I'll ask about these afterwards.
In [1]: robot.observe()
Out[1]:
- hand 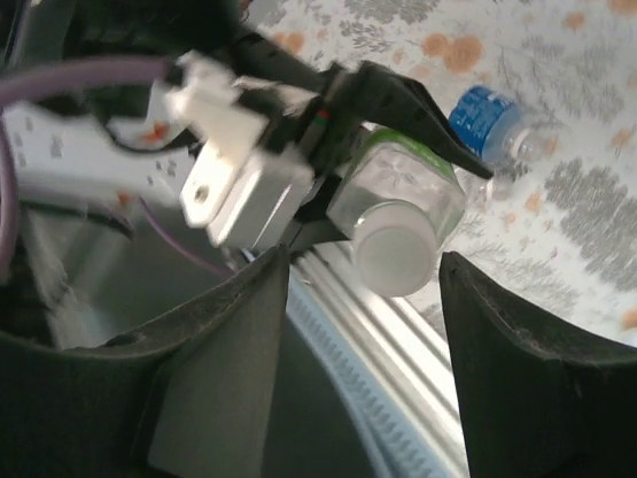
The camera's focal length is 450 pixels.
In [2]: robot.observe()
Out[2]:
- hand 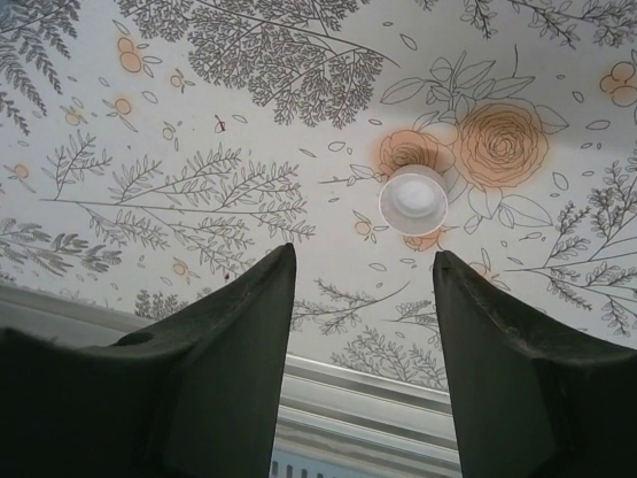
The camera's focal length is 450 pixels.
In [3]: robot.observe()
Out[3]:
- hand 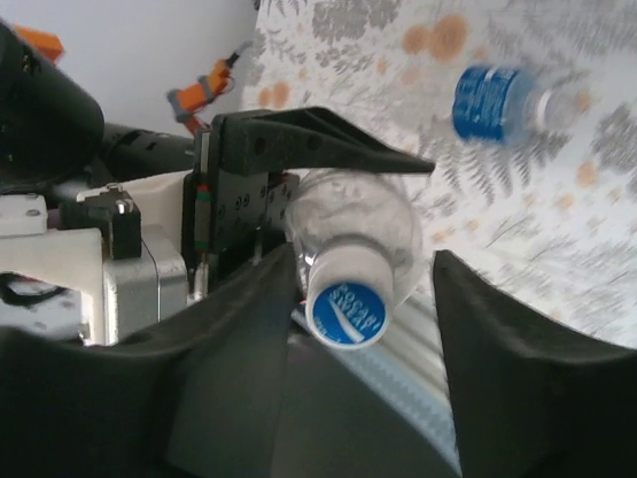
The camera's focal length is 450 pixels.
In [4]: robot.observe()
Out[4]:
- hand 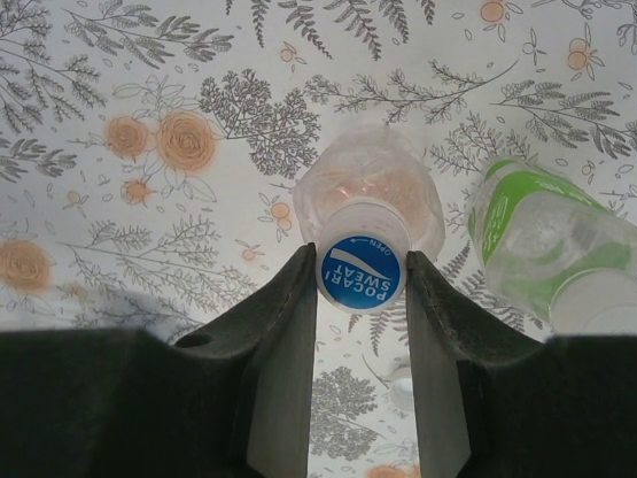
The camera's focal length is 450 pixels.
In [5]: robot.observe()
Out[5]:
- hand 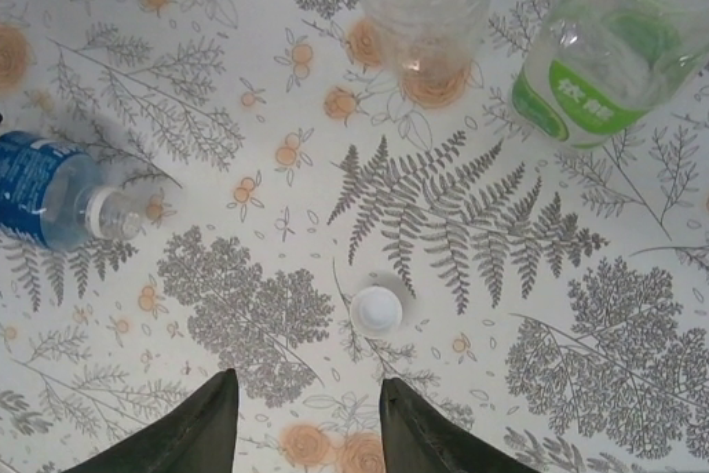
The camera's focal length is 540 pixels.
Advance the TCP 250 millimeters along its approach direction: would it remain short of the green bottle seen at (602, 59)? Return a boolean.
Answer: False
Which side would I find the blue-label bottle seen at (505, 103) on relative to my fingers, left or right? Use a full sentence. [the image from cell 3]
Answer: Measured against the claw, the blue-label bottle seen at (505, 103) lies right.
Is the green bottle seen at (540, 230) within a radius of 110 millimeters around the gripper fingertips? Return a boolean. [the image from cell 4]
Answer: True
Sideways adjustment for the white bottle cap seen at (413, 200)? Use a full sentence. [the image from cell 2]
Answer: The left/right gap between the gripper fingers and the white bottle cap seen at (413, 200) measures 22 millimeters to the right.
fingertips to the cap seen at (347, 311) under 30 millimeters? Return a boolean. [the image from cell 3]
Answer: True
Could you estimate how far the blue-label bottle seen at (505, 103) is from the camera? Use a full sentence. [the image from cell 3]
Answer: In camera coordinates, the blue-label bottle seen at (505, 103) has a depth of 344 millimeters.
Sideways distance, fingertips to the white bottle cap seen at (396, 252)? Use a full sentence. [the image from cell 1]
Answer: Measured left/right from the fingertips, the white bottle cap seen at (396, 252) sits 12 millimeters to the right.
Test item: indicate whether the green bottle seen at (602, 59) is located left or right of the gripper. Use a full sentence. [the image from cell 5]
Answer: Compared with the jaws, the green bottle seen at (602, 59) is off to the right.
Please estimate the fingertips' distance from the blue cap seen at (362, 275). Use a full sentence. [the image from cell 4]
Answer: The distance separating the blue cap seen at (362, 275) from the fingertips is 16 millimeters.
